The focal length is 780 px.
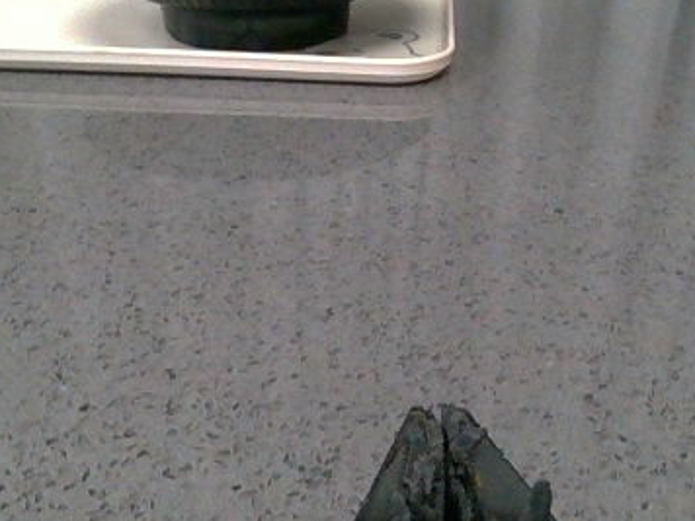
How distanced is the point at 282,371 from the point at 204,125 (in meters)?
0.174

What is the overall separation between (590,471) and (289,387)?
0.236 feet

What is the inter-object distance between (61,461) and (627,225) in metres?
0.192

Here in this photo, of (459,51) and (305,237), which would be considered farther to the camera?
(459,51)

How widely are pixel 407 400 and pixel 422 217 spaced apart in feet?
0.311

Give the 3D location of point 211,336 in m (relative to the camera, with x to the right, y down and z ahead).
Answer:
(-0.036, 0.020, 0.207)

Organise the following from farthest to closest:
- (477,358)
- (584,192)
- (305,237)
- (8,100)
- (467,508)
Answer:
(8,100), (584,192), (305,237), (477,358), (467,508)

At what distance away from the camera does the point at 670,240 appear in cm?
25.4

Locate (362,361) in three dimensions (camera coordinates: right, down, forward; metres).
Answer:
(0.004, 0.026, 0.199)

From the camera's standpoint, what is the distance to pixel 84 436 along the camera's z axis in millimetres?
175

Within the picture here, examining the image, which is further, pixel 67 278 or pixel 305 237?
pixel 305 237

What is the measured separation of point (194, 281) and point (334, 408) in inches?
2.75

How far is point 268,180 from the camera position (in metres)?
0.293

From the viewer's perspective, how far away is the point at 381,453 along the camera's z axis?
171mm

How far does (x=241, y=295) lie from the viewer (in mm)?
225

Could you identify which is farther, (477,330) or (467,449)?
(477,330)

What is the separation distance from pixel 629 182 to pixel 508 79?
0.403 feet

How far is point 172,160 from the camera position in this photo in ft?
1.005

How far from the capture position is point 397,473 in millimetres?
85

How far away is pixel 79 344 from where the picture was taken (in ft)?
0.671

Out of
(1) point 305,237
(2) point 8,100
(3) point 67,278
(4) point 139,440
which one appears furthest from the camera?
(2) point 8,100

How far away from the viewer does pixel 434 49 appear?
0.429 meters

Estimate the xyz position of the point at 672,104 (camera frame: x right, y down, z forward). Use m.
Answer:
(0.155, -0.075, 0.367)
